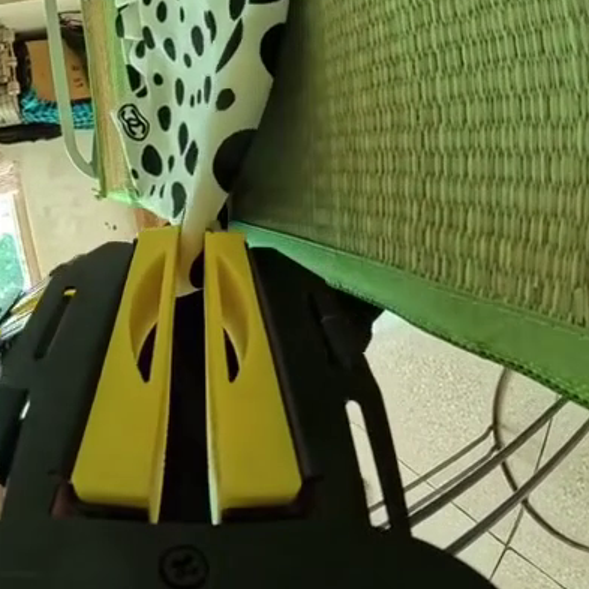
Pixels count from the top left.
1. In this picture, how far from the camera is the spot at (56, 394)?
roughly 6.7 cm
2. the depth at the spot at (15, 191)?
roughly 267.8 cm
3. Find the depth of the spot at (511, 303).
roughly 13.9 cm
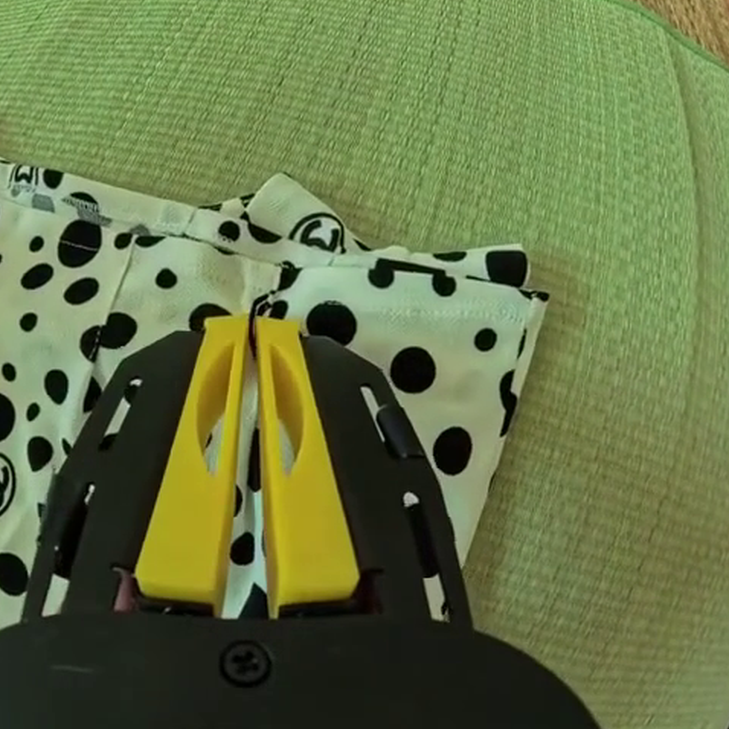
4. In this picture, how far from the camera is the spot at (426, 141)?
roughly 24.0 cm
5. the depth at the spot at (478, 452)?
roughly 20.3 cm
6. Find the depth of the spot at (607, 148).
roughly 24.5 cm
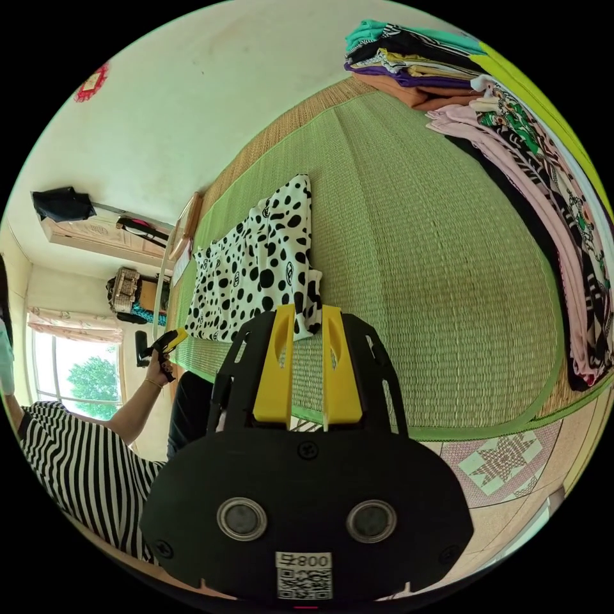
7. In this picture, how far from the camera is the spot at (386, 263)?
roughly 21.5 cm
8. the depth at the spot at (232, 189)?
roughly 61.4 cm
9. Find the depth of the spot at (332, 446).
roughly 4.6 cm
